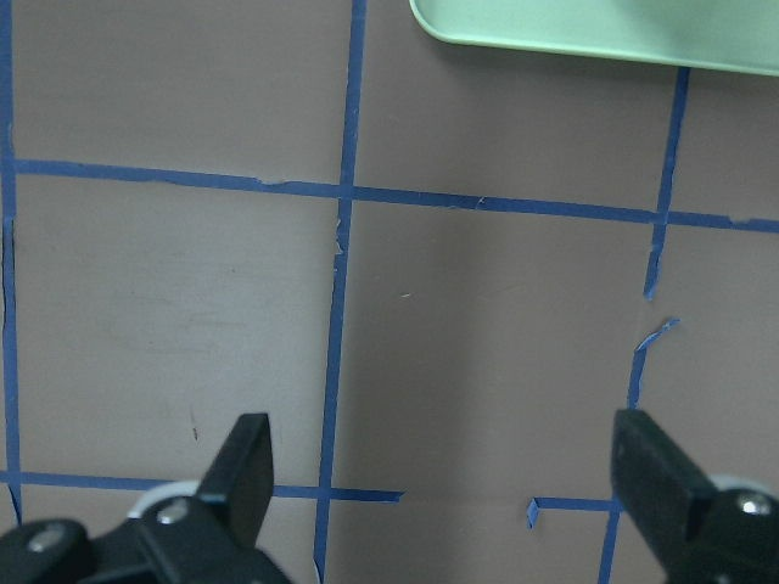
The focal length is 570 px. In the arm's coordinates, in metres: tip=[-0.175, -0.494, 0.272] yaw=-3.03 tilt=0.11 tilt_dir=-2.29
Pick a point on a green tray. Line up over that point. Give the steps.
Green tray: pixel (732, 35)
Where the gripper would land: (394, 292)
Error right in the image ≈ 0.248 m
Error up in the image ≈ 0.184 m
Image right, in the arm's axes = (cos(yaw), sin(yaw)) = (cos(-3.03), sin(-3.03)) = (-0.994, -0.111)
Image up, in the arm's axes = (-sin(yaw), cos(yaw)) = (0.111, -0.994)
Move = error right × image right + error up × image up = 0.248 × (-0.994, -0.111) + 0.184 × (0.111, -0.994) = (-0.226, -0.210) m
New position = tip + move = (-0.175, -0.494) + (-0.226, -0.210) = (-0.401, -0.704) m
Distance to move = √((-0.226)² + (-0.210)²) = 0.309 m
Lined up before moving (within 0.02 m)? 0.309 ≥ 0.02, so no
